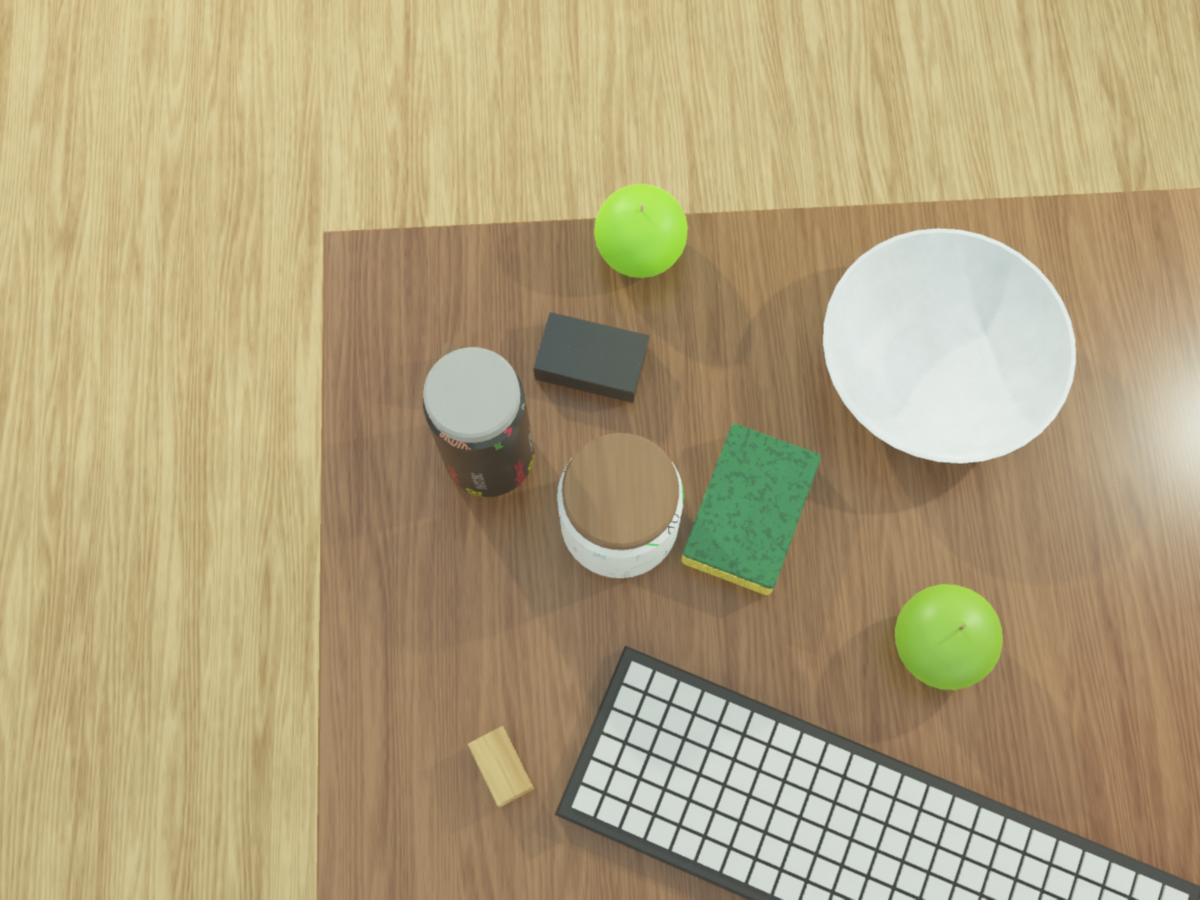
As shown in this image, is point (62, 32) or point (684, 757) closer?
point (684, 757)

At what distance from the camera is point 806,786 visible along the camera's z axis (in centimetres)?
94.7

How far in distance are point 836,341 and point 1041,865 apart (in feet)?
1.327

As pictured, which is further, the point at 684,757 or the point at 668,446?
the point at 668,446

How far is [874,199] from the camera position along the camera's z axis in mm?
1898

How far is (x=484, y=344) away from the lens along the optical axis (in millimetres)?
1066

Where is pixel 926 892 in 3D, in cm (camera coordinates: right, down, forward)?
(22.5, 30.5, 92.5)

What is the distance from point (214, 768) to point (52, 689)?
0.236m

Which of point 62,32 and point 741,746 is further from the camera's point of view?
point 62,32

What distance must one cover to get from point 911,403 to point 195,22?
140.2 cm

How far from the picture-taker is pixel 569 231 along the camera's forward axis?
1.095 meters

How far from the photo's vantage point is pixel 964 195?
1.899 m

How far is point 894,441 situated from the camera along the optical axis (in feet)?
3.283

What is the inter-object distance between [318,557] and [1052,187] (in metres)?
1.142

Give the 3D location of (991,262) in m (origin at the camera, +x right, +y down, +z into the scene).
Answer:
(0.304, -0.146, 1.042)

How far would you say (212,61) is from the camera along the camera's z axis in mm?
1972

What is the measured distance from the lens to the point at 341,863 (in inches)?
37.39
